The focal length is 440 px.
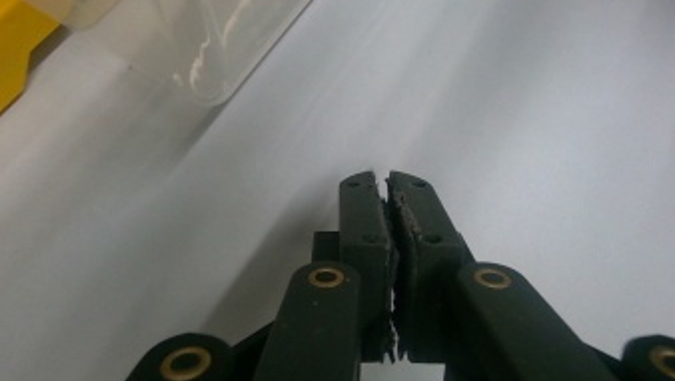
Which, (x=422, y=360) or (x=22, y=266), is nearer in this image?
(x=422, y=360)

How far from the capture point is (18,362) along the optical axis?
10.6cm

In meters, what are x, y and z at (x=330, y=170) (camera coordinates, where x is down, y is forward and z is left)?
(-0.006, 0.129, 0.002)

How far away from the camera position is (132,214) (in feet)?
0.393

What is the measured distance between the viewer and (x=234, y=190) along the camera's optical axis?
12.5cm

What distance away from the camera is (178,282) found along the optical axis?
0.115 metres

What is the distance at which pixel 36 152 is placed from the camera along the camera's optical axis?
12.3 centimetres

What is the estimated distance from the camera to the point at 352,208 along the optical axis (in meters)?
0.087

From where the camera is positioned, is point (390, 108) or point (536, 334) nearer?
point (536, 334)

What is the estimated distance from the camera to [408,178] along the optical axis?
0.323 ft

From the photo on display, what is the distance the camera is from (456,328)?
69mm

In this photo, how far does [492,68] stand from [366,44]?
0.044 meters

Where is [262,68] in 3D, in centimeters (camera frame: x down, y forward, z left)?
(-3.9, 13.9, 2.4)

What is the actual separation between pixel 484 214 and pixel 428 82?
0.047 metres

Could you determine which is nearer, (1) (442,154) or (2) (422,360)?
(2) (422,360)

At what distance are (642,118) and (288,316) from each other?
14.6 centimetres
